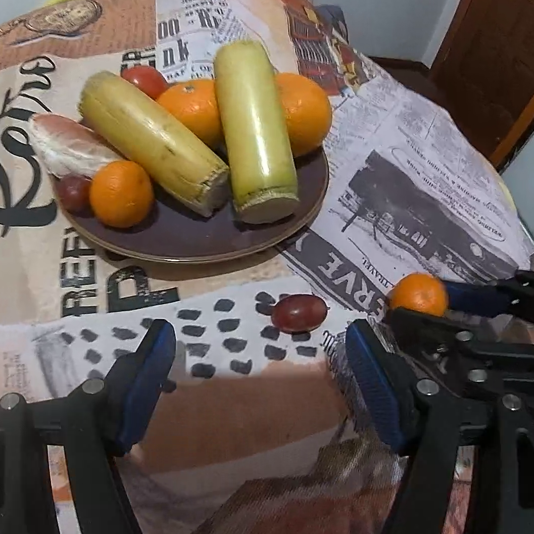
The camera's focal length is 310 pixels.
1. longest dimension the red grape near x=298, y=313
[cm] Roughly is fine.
Somewhere around 3cm.
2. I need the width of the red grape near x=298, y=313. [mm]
My estimate is 20mm.
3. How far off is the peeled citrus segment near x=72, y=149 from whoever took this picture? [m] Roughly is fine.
It's about 0.15m away.
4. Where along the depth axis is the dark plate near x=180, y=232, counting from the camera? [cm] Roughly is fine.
Estimated at 17cm.
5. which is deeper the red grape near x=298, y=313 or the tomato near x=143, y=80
The tomato is further away.
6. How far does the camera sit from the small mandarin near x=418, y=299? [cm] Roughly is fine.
It's 15cm away.
